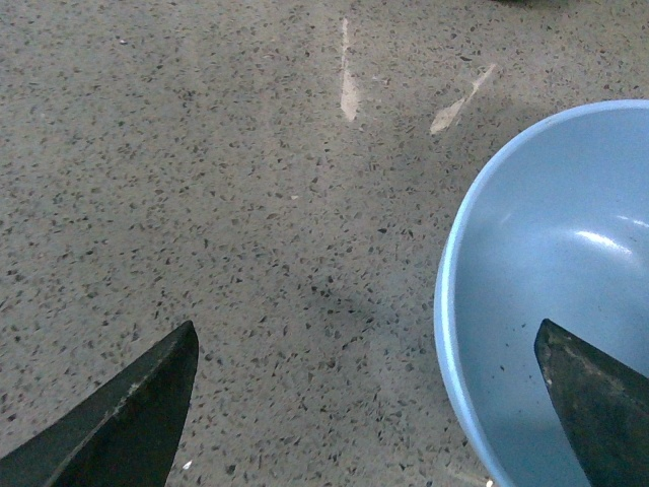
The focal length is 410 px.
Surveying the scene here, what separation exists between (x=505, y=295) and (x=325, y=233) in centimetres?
7.4

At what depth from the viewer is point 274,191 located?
16.6 cm

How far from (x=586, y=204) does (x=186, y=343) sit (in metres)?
0.15

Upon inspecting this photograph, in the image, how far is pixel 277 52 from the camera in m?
0.19

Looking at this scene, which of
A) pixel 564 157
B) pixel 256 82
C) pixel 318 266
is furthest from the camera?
pixel 256 82

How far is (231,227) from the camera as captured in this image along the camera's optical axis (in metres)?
0.16

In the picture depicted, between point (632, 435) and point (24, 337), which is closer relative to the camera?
point (632, 435)

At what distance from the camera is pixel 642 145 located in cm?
12.9

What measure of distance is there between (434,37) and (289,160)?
0.10 meters

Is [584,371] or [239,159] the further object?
[239,159]

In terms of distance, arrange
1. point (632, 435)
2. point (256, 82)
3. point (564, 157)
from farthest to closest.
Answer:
point (256, 82), point (564, 157), point (632, 435)

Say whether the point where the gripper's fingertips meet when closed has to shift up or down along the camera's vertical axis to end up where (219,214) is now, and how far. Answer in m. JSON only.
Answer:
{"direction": "up", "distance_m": 0.035}

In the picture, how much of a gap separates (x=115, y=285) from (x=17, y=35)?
0.14 meters

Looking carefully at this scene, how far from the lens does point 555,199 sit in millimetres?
149

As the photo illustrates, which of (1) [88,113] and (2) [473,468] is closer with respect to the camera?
(2) [473,468]

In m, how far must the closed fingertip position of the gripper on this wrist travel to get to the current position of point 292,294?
0.06

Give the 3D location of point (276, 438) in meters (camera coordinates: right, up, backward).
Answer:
(-0.016, -0.064, -0.137)

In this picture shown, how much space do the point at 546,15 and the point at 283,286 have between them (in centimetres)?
19.5

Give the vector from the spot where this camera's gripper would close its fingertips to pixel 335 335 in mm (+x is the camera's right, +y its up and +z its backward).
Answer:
(-5, -10, -47)

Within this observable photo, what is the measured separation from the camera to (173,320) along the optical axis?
14.8 cm

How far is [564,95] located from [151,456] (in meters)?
0.22

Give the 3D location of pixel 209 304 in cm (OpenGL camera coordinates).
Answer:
(-4.3, -2.1, -15.0)

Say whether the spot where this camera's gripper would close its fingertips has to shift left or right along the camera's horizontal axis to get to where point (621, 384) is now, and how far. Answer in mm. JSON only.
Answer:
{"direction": "right", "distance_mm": 48}

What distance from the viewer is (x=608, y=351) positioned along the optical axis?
0.15 metres

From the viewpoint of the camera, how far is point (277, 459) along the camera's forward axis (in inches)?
5.33

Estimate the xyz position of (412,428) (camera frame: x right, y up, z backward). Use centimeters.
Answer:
(3.1, -6.2, -14.1)

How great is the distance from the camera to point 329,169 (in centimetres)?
17.1
